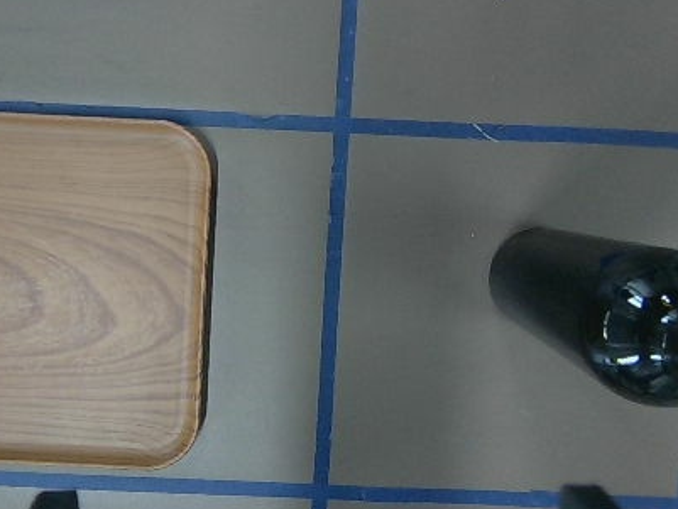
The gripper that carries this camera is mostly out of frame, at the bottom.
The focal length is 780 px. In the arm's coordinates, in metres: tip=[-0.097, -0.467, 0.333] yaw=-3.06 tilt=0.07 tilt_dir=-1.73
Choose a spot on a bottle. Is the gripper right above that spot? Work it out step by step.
Bottle: at (648, 317)
Going straight down, the gripper lands at: (268, 291)
Offset right in the picture ≈ 0.160 m
Offset up in the picture ≈ 0.007 m, after correcting for the viewing angle (in raw pixels, the point is below the landing spot)
Picture right, in the arm's axes = (cos(yaw), sin(yaw)) = (cos(-3.06), sin(-3.06)) = (-0.997, -0.082)
Picture up, in the arm's axes = (-sin(yaw), cos(yaw)) = (0.082, -0.997)
Move = offset right × picture right + offset up × picture up = 0.160 × (-0.997, -0.082) + 0.007 × (0.082, -0.997) = (-0.159, -0.020) m
Target = tip + move = (-0.097, -0.467) + (-0.159, -0.020) = (-0.256, -0.487) m
Distance to move = √((-0.159)² + (-0.020)²) = 0.160 m
Lined up (within 0.02 m)? 0.160 ≥ 0.02, so no
